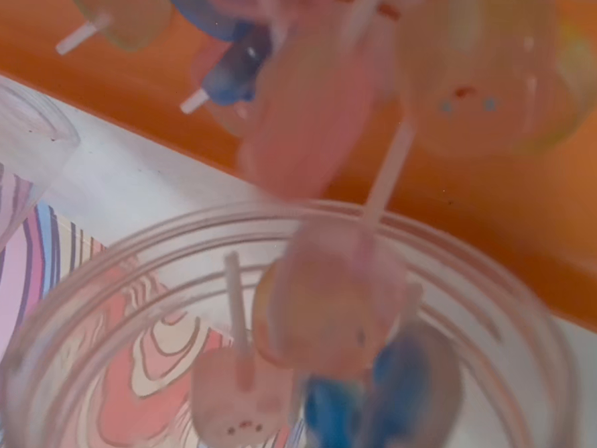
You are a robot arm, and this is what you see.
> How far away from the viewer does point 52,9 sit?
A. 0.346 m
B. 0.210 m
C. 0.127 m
C
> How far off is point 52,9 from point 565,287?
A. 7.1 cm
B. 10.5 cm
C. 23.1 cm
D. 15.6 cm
D
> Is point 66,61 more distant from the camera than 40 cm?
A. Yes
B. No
B
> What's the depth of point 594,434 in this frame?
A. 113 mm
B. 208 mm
B
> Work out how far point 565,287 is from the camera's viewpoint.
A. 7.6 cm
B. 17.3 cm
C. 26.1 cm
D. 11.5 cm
D
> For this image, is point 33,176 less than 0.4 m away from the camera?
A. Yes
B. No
A
